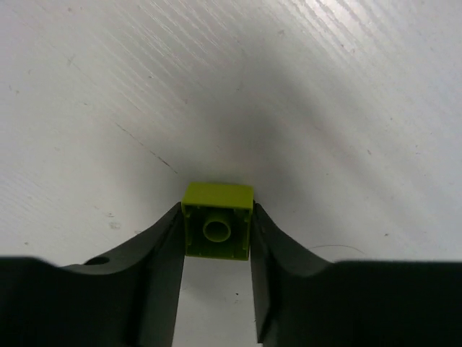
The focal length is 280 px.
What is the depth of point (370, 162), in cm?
13.2
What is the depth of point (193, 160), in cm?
14.1
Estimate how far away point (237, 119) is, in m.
0.129
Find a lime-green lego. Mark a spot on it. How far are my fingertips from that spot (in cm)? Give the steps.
Where the fingertips would meet: at (219, 209), depth ≈ 14.9 cm
Lime-green lego: at (217, 210), depth ≈ 13.4 cm
Forward = object depth - fingertip depth = 13.4 - 14.9 = -1.5 cm
Right of the fingertips ≈ 0.0 cm
Down from the fingertips ≈ -0.1 cm
Distance = √(forward² + right² + down²) = √((-1.5)² + 0.0² + (-0.1)²) = 1.5 cm
